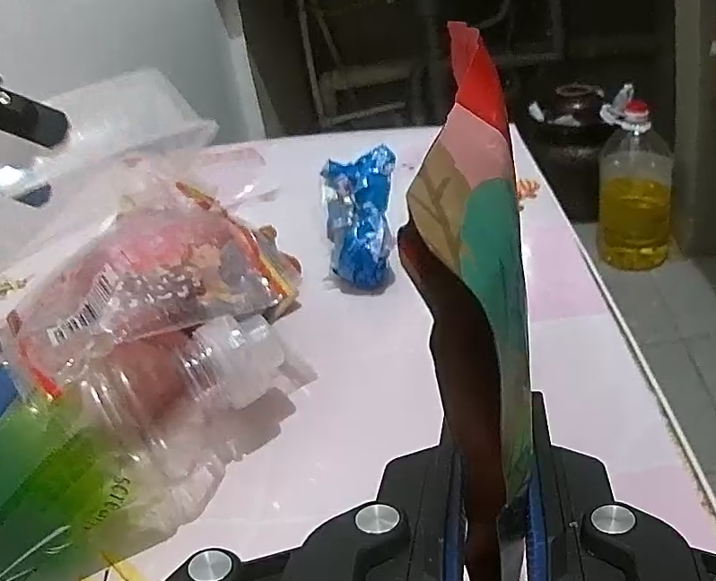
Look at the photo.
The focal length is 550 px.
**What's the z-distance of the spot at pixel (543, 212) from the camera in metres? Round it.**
~0.37 m.

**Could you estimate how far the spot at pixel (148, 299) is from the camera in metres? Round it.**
~0.23 m.

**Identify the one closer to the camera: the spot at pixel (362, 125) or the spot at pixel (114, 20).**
The spot at pixel (114, 20).

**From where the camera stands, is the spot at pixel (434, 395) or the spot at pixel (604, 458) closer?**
The spot at pixel (604, 458).

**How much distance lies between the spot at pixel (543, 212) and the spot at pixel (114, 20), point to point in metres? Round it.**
~0.77 m.

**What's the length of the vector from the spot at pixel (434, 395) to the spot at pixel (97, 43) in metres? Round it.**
~0.78 m.

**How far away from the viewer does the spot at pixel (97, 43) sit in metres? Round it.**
~0.73 m.

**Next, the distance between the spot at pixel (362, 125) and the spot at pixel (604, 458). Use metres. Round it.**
~1.59 m.

